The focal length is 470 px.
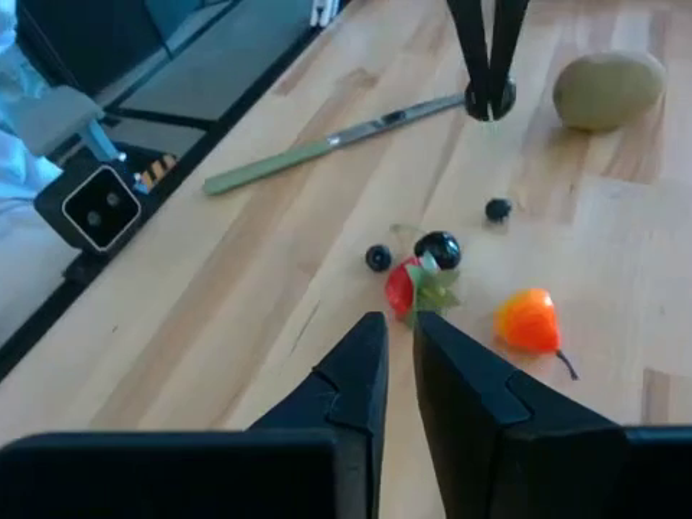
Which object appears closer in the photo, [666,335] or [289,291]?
[666,335]

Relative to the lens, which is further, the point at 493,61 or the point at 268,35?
the point at 268,35

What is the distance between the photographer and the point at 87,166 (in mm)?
300

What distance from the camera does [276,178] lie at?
34.5cm

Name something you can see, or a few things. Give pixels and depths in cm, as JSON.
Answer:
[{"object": "strawberry", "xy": [400, 291], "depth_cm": 23.8}]

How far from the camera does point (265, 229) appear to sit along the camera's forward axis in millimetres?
312

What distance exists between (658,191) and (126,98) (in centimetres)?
240.0

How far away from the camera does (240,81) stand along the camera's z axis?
214.2cm

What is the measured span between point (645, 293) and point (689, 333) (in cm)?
2.7

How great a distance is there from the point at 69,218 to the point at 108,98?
2268 mm

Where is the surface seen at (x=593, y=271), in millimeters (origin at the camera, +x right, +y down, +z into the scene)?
(134, 7, 249)

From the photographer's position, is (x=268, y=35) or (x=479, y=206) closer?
(x=479, y=206)

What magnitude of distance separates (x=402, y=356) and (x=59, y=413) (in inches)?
7.20

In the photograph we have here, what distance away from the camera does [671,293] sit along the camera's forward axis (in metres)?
0.233

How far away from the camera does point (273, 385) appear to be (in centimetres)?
24.0

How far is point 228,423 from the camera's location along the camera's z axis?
0.232 metres

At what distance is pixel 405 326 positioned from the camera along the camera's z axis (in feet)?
0.815

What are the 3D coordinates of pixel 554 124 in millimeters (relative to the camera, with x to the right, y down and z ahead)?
(150, -97, 331)
